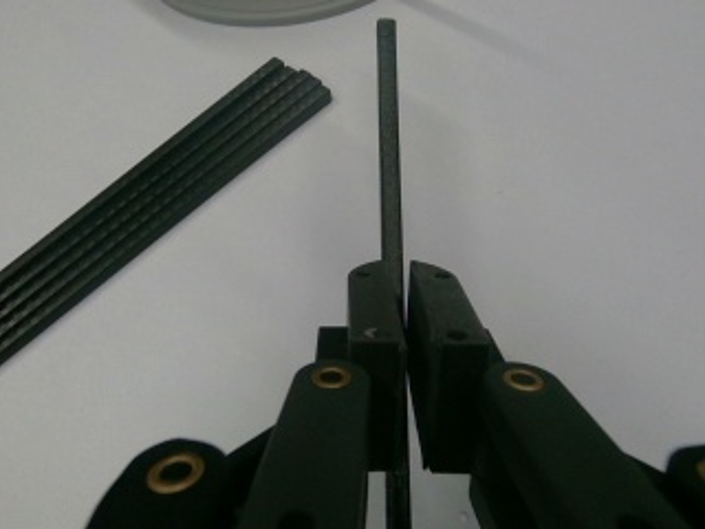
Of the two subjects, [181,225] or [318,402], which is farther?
[181,225]

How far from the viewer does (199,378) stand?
0.143 metres

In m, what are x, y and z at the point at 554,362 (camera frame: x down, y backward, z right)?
(0.028, -0.138, 0.058)

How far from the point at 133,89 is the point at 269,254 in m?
0.110

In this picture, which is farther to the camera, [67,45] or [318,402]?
[67,45]

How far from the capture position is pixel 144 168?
0.180 m

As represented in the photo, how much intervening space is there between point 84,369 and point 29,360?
0.063 feet

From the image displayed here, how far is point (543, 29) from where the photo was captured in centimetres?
21.1

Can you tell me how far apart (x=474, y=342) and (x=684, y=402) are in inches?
3.79

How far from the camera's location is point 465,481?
0.380 feet

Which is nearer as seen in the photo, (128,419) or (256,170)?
(128,419)

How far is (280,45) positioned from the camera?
8.56 inches

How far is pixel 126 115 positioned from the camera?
0.658ft

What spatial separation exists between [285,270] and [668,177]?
0.450 ft

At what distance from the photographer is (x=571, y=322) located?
144mm

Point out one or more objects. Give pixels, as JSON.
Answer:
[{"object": "single black chopstick", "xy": [386, 144]}]

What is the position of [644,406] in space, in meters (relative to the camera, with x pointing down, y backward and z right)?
(0.039, -0.131, 0.080)

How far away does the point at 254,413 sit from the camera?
0.450 ft
